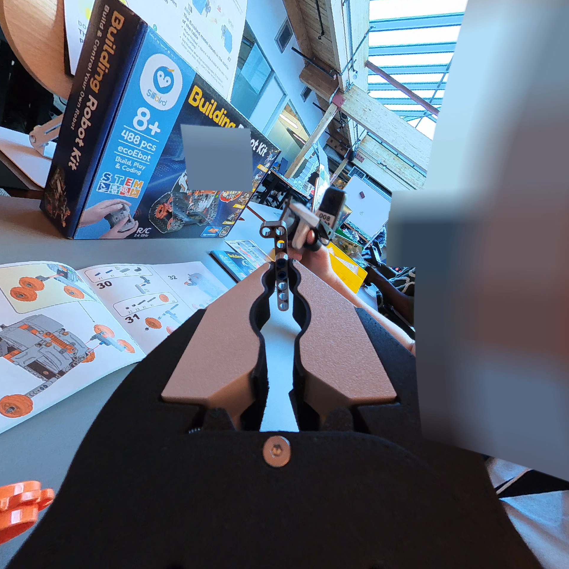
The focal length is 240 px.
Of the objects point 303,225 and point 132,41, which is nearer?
point 132,41

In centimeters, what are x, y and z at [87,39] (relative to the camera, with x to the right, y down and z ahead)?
(-17.3, -21.6, 21.0)

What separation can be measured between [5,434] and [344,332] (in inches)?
7.87

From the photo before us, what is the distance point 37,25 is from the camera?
21.7cm

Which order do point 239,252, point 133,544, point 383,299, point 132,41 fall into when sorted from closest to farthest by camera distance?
point 133,544, point 132,41, point 239,252, point 383,299

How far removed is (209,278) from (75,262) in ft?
0.554

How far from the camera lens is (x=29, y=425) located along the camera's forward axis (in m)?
0.145

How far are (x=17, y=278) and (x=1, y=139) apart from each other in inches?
11.73

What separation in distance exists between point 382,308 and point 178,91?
3.803ft

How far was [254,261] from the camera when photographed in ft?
1.835

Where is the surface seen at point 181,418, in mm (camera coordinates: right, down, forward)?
(-26, 33, 60)

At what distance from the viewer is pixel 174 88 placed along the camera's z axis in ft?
0.801

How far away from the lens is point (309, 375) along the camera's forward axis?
70 millimetres

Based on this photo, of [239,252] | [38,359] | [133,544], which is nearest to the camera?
[133,544]

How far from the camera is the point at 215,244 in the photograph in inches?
19.80

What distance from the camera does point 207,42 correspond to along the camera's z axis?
1.252 feet

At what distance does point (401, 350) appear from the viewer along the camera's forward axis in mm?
77

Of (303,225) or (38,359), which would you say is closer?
(38,359)

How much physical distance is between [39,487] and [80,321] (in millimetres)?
117

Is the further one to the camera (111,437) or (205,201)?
(205,201)

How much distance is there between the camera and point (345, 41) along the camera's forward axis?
4499 mm

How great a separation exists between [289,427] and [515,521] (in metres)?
0.263

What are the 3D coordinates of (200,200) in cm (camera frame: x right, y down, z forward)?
(-13.8, -13.9, 39.3)
